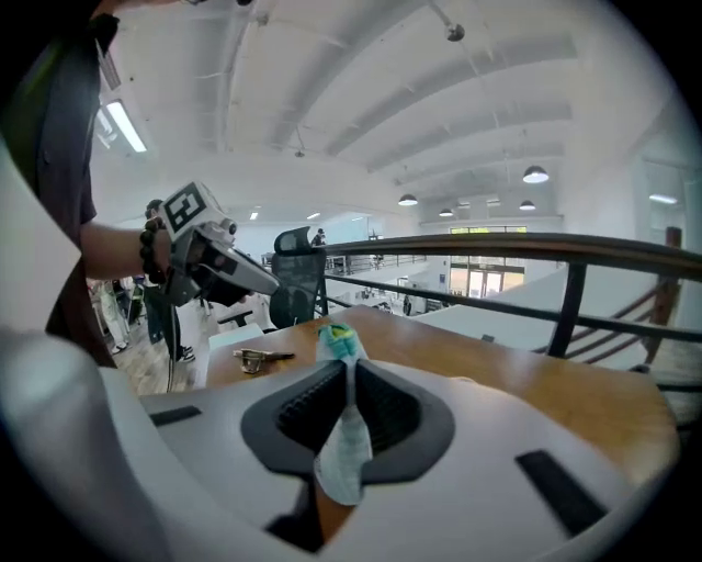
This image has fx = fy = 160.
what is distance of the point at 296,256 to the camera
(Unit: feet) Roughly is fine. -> About 3 feet
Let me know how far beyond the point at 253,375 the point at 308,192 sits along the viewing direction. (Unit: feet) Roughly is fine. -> About 13 feet
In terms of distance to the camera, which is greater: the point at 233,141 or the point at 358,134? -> The point at 358,134
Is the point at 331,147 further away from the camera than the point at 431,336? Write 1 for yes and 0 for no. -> 1
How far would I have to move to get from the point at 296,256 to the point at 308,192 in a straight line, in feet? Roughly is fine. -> About 13 feet
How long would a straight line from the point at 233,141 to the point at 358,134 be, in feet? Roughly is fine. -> About 9 feet
